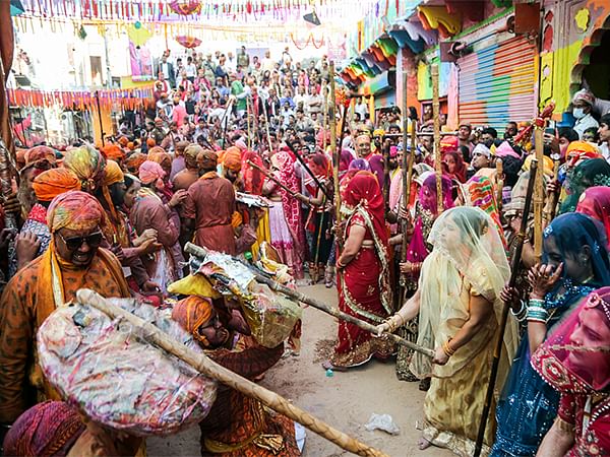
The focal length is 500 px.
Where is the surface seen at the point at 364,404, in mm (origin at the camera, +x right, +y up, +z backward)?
(492, -1460, -4145)

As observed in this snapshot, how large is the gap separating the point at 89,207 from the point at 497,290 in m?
2.33

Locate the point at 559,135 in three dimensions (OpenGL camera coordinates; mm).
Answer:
(3057, 1117, -6012)

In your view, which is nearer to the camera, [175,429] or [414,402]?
[175,429]

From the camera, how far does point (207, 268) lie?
246 cm

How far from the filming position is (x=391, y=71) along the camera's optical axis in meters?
18.3

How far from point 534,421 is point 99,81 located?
35.3 meters

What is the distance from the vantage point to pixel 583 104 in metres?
6.79

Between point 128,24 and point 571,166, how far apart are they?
1847 cm

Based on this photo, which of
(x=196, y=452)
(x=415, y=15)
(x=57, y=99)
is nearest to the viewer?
(x=196, y=452)

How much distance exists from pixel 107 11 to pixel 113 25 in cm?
519

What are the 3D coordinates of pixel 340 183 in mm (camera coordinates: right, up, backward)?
(390, 503, -5566)

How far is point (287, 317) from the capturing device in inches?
101

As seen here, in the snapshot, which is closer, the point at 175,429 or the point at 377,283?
the point at 175,429

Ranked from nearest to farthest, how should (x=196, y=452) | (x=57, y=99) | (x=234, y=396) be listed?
(x=234, y=396)
(x=196, y=452)
(x=57, y=99)

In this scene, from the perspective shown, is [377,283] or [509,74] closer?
[377,283]

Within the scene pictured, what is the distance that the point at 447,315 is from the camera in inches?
129

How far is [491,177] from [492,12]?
6.69 metres

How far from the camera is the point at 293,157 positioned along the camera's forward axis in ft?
25.4

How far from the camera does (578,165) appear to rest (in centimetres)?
368

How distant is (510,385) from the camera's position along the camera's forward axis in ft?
8.89

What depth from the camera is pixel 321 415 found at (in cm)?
401

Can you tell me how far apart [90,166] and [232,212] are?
80.0 inches
